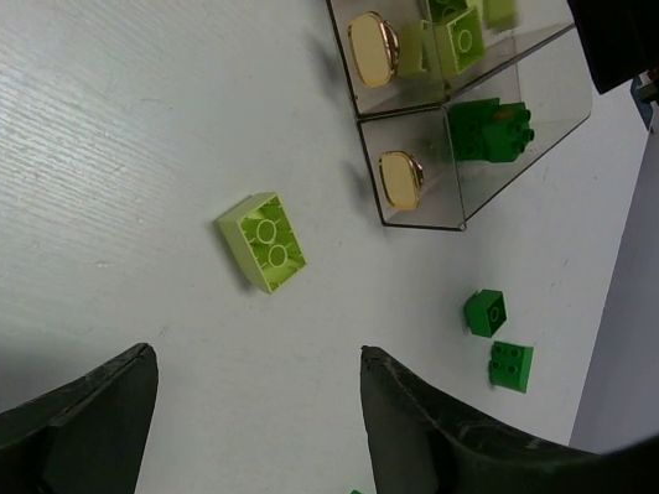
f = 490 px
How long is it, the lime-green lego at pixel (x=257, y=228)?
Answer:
52 mm
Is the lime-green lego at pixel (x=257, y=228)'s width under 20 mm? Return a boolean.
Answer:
False
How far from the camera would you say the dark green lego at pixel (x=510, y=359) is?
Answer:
475 mm
